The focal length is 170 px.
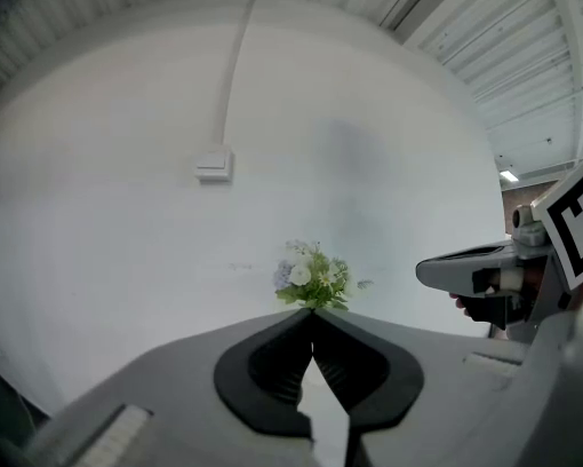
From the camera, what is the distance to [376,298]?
510mm

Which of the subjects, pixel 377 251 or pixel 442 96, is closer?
pixel 377 251

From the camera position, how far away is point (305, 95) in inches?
19.17

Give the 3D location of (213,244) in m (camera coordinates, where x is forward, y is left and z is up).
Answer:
(0.428, 0.201, -0.029)

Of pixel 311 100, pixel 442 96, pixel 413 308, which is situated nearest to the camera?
pixel 311 100

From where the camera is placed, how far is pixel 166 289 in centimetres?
39.9

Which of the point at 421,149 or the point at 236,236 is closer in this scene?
the point at 236,236

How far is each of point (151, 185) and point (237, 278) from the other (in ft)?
1.13

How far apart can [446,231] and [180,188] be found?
1.00 metres

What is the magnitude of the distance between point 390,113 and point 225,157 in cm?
67.1

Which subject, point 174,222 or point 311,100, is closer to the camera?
point 174,222

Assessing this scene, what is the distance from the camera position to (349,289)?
1.037 feet

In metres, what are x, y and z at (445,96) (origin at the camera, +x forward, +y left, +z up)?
(0.678, -0.990, 0.904)

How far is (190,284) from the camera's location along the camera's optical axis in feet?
1.35

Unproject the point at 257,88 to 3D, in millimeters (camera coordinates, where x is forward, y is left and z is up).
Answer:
(457, 120, 468)

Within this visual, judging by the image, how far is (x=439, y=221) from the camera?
0.59 metres

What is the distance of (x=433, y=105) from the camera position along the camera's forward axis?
633 millimetres

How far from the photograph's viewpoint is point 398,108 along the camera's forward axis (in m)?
0.57

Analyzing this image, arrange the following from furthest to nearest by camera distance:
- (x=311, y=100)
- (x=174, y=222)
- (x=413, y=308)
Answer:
(x=413, y=308) → (x=311, y=100) → (x=174, y=222)

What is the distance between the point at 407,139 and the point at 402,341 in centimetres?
80.2

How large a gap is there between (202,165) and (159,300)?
1.207 feet

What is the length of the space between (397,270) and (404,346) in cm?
57.5

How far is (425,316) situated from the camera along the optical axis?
0.55m
